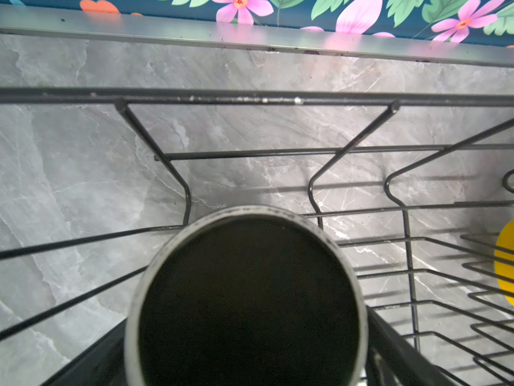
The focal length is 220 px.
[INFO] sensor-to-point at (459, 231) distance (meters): 0.222
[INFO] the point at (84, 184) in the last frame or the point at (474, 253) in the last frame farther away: point at (474, 253) in the last frame
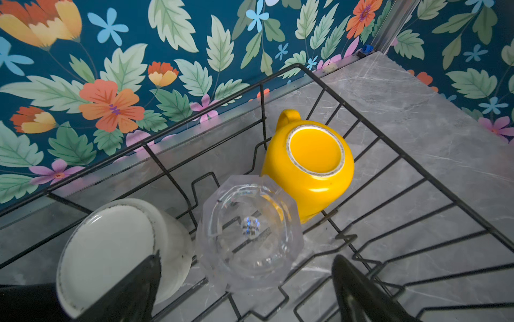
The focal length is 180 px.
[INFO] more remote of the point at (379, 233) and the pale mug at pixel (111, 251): point at (379, 233)
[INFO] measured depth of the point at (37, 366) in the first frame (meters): 0.164
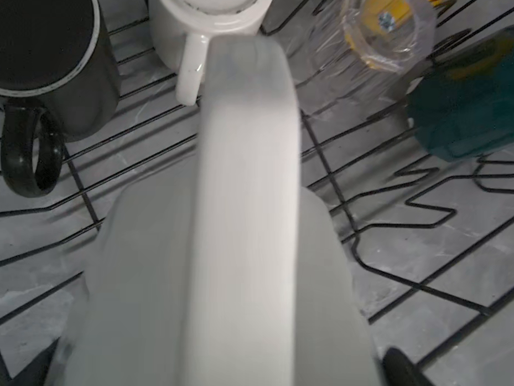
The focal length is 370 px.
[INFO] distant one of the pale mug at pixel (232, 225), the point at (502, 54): point at (502, 54)
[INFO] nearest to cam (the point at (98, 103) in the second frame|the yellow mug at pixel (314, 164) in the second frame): yellow mug at pixel (314, 164) in the second frame
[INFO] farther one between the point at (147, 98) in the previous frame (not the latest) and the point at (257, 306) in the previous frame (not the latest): point at (147, 98) in the previous frame (not the latest)
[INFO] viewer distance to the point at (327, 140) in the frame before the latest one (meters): 0.163
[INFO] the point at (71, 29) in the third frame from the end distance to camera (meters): 0.197
